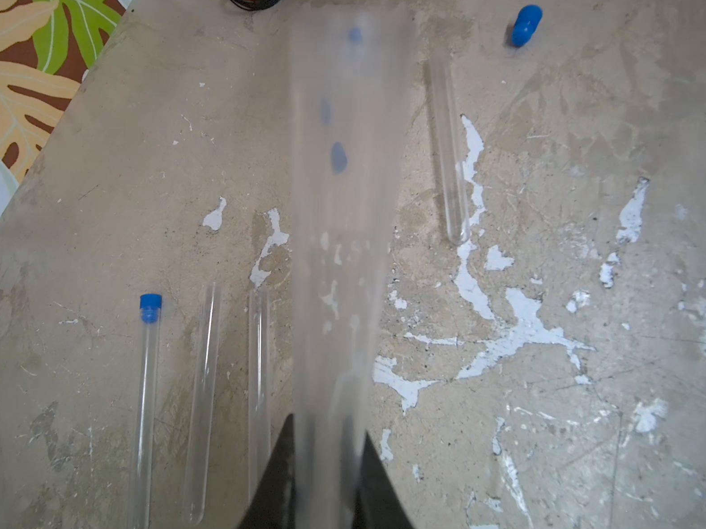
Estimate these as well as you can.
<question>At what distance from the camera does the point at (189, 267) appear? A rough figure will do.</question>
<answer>Looks like 25 centimeters.</answer>
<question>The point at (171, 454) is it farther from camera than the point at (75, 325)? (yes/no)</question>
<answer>no</answer>
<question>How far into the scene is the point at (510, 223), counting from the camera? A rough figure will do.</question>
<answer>Maybe 21 centimeters.</answer>
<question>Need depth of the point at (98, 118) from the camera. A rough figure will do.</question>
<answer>Its depth is about 35 centimeters.</answer>
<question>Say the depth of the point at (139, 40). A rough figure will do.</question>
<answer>The point at (139, 40) sits about 38 centimeters away.</answer>
